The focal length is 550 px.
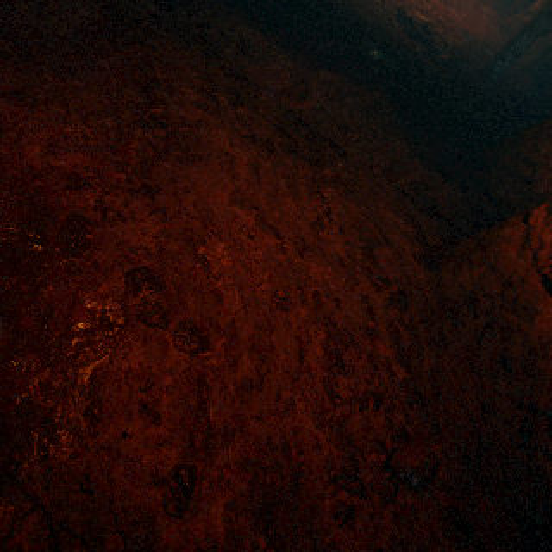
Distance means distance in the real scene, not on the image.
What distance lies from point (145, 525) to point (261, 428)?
0.76 metres

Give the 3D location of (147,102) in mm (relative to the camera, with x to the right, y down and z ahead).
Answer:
(-1042, -1399, 4229)

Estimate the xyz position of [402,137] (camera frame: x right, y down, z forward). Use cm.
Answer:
(131, -147, 574)

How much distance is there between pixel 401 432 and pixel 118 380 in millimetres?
1797

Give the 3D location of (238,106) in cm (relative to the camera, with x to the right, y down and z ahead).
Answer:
(-34, -152, 475)

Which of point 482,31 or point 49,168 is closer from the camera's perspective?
point 49,168

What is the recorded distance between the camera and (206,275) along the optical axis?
11.2ft

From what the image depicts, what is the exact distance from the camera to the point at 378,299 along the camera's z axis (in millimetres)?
4179

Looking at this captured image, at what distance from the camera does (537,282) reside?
400 centimetres

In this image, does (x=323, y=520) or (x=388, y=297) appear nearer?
(x=323, y=520)

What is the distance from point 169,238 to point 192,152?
95 centimetres

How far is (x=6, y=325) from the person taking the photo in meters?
2.73

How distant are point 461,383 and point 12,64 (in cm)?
392

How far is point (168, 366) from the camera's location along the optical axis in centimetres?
292

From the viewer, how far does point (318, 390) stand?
3.41 meters

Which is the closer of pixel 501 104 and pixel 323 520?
pixel 323 520

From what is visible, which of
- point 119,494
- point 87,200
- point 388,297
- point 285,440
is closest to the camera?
point 119,494

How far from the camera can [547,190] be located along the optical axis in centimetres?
516

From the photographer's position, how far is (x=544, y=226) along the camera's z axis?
416cm

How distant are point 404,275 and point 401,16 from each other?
17.7ft

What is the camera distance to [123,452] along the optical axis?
2626 millimetres

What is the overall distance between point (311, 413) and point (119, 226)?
157 centimetres

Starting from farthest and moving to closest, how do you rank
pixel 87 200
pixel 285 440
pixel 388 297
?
pixel 388 297, pixel 87 200, pixel 285 440
